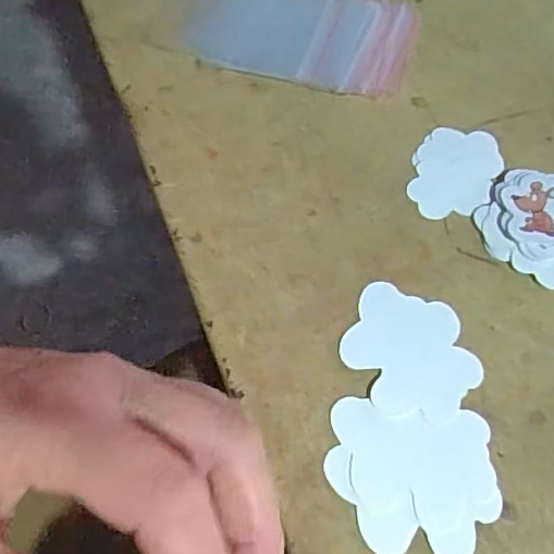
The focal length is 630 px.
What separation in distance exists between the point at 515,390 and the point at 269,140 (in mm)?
169

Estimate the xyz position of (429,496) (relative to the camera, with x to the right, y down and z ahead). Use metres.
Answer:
(0.057, 0.082, 0.234)

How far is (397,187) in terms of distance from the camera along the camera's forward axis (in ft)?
1.014

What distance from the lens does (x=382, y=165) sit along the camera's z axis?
1.036ft

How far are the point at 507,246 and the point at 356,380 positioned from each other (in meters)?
0.097

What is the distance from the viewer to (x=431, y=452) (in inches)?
9.56

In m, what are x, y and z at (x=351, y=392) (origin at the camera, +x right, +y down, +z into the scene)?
(0.030, 0.047, 0.257)

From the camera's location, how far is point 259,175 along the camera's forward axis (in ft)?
1.026

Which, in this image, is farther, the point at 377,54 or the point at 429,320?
the point at 377,54

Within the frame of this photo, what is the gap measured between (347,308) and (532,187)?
0.353 feet

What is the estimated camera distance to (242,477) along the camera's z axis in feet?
0.599

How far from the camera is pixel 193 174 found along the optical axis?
312 millimetres

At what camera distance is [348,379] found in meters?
0.260

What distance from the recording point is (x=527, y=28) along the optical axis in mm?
364

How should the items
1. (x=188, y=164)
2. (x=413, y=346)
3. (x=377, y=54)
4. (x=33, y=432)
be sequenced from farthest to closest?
(x=377, y=54)
(x=188, y=164)
(x=413, y=346)
(x=33, y=432)

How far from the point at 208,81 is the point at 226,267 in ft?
0.392

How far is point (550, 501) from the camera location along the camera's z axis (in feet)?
0.773

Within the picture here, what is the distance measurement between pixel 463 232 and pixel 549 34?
15.5 cm

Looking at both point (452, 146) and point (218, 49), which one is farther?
point (218, 49)

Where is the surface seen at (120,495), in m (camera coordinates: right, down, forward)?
(-0.038, 0.054, 0.155)

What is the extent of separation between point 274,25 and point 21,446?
282mm

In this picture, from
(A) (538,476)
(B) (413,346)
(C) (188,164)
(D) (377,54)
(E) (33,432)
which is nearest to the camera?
(E) (33,432)

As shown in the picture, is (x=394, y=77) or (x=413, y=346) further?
(x=394, y=77)
